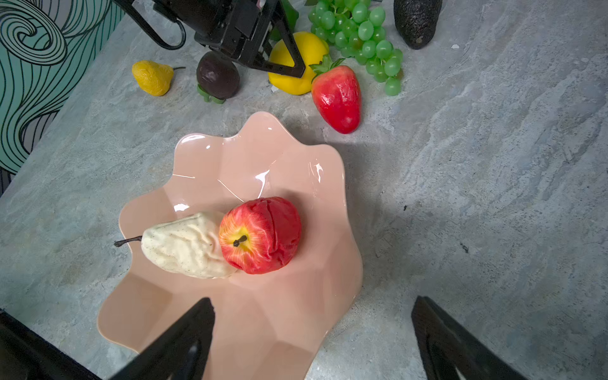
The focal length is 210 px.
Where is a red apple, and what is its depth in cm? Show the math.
Location: (260, 227)
Opposite edges: (221, 246), (301, 225)
Apparent span = √((301 - 221)² + (246 - 225)²) = 83 px
Physical span ≈ 7.2 cm
Depth = focal length × physical span / apparent span = 210 × 7.2 / 83 = 18.2 cm
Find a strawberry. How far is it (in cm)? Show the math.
Location: (336, 91)
Opposite edges: (312, 95), (360, 92)
Apparent span = √((360 - 312)² + (95 - 92)²) = 48 px
Physical span ≈ 5.6 cm
Depth = focal length × physical span / apparent span = 210 × 5.6 / 48 = 24.5 cm
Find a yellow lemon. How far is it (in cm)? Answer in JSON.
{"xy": [153, 75], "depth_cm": 36.9}
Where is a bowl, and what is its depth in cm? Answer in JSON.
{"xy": [279, 310], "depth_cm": 20.0}
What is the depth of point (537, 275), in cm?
17.5
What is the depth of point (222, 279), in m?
0.241
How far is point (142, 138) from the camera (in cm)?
37.8
